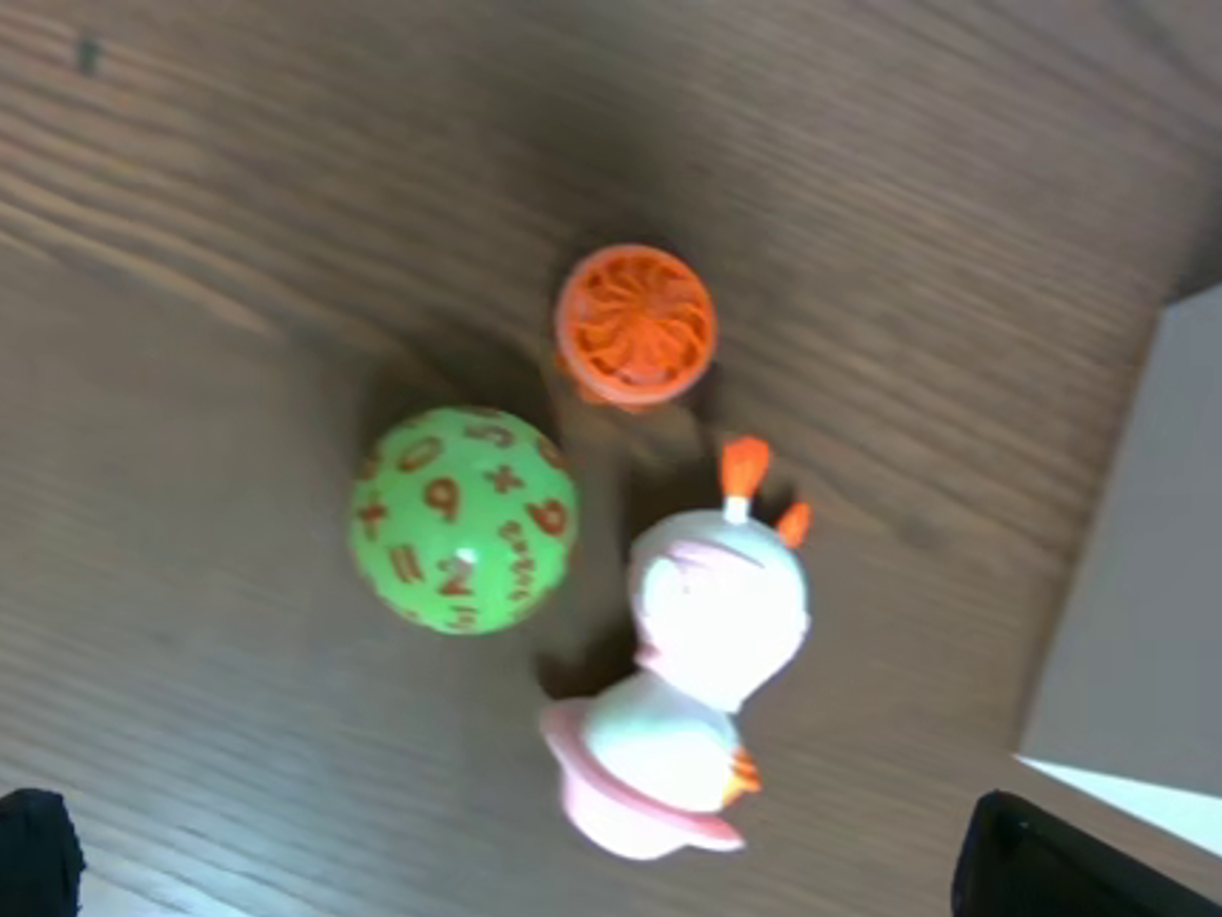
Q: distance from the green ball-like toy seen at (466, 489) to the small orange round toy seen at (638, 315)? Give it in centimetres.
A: 9.6
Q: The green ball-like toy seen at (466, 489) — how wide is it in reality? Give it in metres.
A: 0.061
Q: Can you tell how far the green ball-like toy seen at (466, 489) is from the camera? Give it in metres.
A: 0.242
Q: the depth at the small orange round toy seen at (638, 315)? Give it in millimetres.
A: 298
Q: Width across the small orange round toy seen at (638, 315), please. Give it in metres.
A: 0.052
